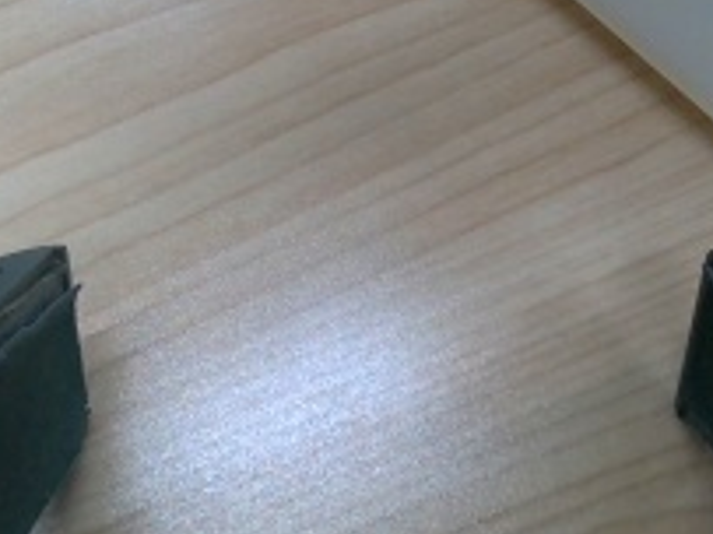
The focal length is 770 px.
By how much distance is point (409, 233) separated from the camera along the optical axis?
4.87 inches

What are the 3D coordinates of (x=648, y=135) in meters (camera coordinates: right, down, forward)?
(0.051, -0.023, 0.136)

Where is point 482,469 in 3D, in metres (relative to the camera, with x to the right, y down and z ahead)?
(0.018, 0.028, 0.106)

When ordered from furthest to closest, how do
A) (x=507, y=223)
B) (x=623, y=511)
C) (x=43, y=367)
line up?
(x=507, y=223) > (x=623, y=511) > (x=43, y=367)

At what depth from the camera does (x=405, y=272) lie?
120 millimetres

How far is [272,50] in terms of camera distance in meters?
0.14

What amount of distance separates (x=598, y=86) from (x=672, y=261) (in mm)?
36

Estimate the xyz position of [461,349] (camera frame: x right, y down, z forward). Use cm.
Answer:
(1.6, 1.3, 11.5)

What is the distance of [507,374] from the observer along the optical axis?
11.3 cm

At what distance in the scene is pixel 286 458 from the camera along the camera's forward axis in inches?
4.15

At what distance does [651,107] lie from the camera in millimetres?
139

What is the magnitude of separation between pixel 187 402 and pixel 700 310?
2.77 inches

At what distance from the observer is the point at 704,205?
0.13m

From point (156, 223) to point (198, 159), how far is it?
0.01 metres

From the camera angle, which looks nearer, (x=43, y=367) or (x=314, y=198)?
(x=43, y=367)

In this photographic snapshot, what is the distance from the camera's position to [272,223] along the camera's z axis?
123 mm

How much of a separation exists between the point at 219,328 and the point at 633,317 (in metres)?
0.06

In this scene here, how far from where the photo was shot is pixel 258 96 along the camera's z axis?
13.5cm

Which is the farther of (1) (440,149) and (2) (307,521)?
(1) (440,149)

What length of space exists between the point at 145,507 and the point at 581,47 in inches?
4.34

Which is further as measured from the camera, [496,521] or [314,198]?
[314,198]

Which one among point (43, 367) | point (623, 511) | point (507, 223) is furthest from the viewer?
point (507, 223)
